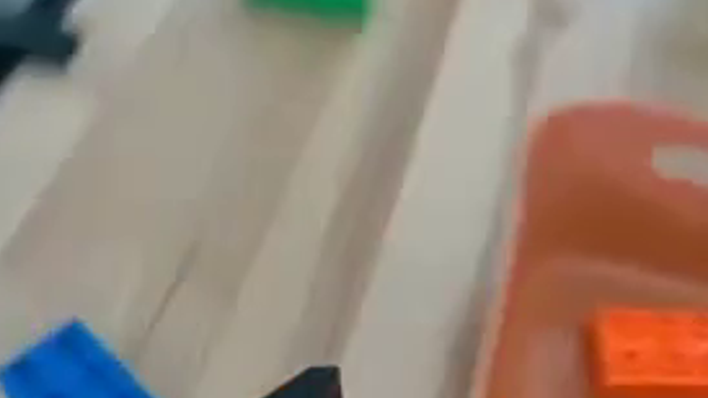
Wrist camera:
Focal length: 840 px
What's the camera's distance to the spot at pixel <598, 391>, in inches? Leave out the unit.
11.5
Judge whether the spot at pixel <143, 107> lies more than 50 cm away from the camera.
Nope
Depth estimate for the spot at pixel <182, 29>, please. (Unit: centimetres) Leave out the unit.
42.3
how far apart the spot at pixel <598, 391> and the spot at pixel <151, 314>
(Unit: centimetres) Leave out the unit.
16.7
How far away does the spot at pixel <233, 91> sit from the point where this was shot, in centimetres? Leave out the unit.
39.7
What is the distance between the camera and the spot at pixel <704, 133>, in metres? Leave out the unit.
0.285
